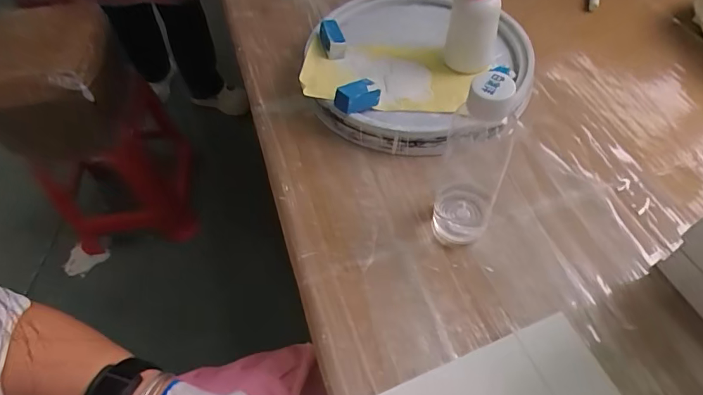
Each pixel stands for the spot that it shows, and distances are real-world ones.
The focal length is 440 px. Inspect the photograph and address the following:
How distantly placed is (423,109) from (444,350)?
0.282 metres

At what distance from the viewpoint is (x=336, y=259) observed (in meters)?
0.453

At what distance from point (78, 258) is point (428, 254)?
1289mm

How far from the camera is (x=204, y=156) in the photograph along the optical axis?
5.898 feet

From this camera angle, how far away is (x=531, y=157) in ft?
1.666

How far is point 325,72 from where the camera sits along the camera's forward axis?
0.586 metres

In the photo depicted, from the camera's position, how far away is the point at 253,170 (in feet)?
5.877

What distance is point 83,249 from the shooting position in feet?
4.462

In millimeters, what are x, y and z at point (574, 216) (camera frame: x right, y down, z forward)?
(236, 20, 470)

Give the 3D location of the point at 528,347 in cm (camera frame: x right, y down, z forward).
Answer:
(15.1, 12.7, 37.7)

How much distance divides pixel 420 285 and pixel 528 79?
0.290 metres

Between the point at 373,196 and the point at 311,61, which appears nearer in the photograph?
the point at 373,196

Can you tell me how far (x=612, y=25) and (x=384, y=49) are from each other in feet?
1.094

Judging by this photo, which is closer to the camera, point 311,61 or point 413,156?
point 413,156

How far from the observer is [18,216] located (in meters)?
1.307

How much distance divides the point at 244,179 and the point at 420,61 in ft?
4.332

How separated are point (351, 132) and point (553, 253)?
0.260 metres

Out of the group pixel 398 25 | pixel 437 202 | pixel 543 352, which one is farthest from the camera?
pixel 398 25

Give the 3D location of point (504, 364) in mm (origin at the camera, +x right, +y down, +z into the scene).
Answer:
(128, 140, 371)

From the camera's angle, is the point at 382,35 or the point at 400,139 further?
the point at 382,35

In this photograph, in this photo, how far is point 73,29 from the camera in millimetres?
1093

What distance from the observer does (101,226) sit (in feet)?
4.332

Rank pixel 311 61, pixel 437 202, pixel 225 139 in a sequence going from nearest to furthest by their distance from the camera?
pixel 437 202, pixel 311 61, pixel 225 139
